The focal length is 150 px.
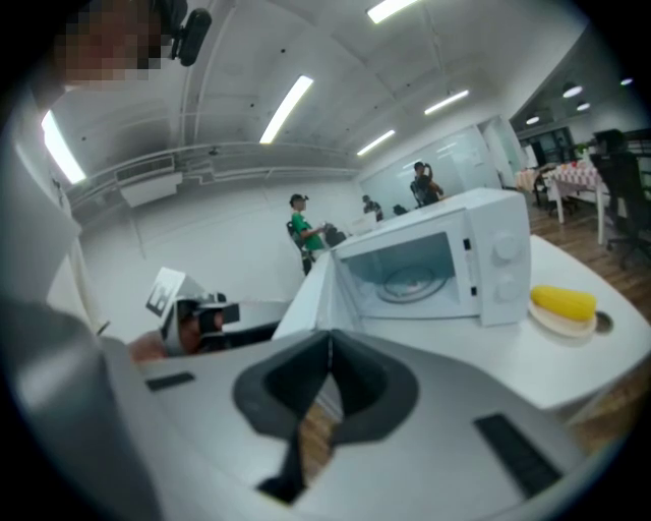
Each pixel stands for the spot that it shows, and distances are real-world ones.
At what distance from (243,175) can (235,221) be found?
91.5 cm

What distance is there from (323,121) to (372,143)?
153.0 cm

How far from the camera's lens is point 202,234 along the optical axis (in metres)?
2.27

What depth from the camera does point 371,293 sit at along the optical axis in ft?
1.70

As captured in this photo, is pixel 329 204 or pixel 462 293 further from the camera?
pixel 329 204

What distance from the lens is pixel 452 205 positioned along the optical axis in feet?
0.89

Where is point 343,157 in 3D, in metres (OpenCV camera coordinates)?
(0.492, -3.606, 5.110)

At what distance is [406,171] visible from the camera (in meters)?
4.41

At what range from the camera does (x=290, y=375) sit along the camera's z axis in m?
0.07

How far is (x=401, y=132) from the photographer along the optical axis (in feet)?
12.91

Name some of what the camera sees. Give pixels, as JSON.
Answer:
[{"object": "door", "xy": [310, 300]}]

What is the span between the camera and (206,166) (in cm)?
200.5

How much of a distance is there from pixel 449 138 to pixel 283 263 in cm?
567.7

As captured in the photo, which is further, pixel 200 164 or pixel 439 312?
pixel 200 164

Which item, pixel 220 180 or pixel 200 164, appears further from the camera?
pixel 220 180

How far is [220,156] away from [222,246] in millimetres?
1697

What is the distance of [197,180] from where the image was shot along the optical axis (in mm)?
2288

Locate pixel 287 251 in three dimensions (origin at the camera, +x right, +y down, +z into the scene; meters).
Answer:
(-0.940, -0.058, 3.302)
